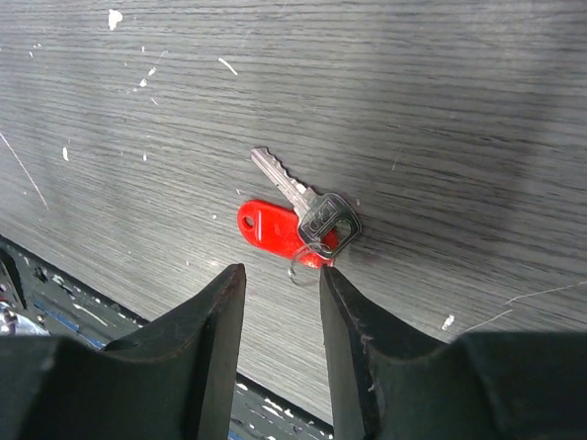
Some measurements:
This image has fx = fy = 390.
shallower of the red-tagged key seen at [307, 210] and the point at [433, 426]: the point at [433, 426]
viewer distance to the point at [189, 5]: 14 cm
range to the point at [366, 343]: 7 cm
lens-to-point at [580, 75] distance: 9 cm
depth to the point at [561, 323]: 12 cm
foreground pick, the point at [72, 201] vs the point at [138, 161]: the point at [138, 161]
